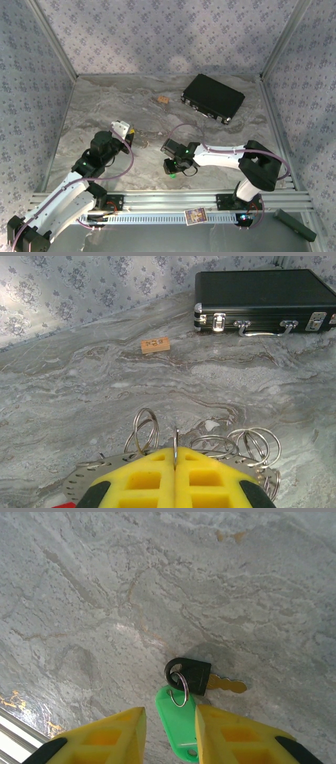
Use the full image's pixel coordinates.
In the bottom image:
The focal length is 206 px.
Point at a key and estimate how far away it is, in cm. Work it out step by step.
Position in the image: (195, 676)
Edge pixels: (165, 671), (246, 687)
Size in the image = √((246 - 165)² + (687 - 671)²) = 83 px
Physical size ≈ 4.1 cm
Distance = focal length · physical size / size in the image = 206 · 4.1 / 83 = 10.2 cm
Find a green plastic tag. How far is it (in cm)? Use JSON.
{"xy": [178, 727], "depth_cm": 11.3}
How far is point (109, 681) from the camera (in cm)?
12.4
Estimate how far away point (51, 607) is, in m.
0.123
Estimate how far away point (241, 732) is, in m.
0.072
